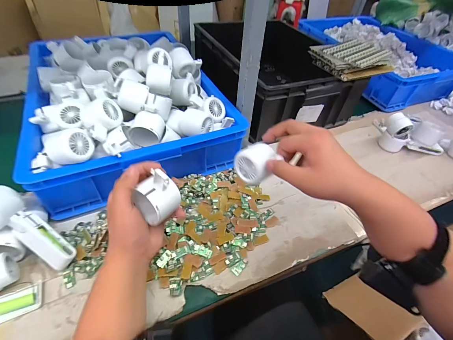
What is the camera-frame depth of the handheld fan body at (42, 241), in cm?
40.9
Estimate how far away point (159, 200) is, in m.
0.321
